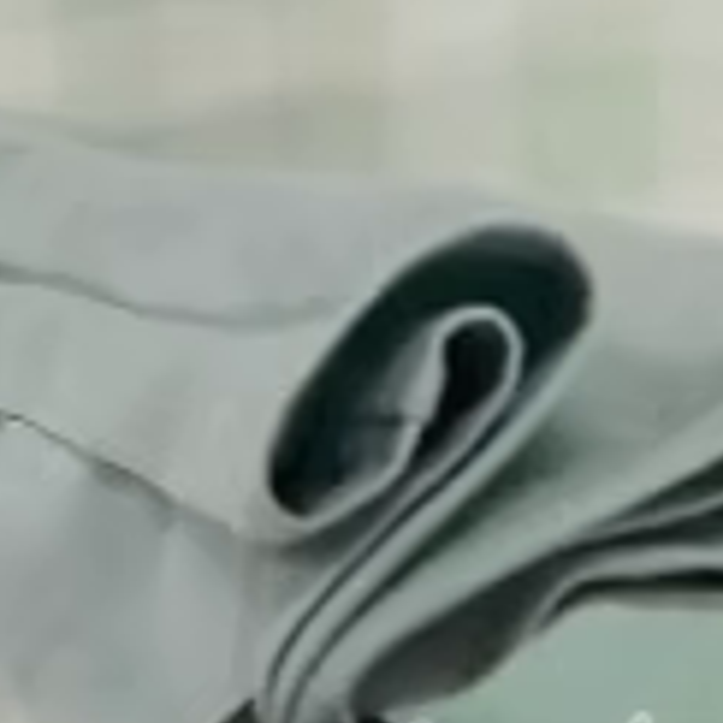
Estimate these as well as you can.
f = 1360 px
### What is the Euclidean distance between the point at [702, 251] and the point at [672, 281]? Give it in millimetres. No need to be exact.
11

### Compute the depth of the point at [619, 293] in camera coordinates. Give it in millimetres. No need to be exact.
392

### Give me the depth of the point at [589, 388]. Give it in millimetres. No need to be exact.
390

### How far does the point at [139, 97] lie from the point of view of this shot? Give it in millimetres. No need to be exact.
455

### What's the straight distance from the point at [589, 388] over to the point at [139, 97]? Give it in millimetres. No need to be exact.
180

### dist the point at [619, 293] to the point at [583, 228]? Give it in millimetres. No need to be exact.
22

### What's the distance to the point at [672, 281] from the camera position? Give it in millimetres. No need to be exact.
389

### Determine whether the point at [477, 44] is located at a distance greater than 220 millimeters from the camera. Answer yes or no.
yes

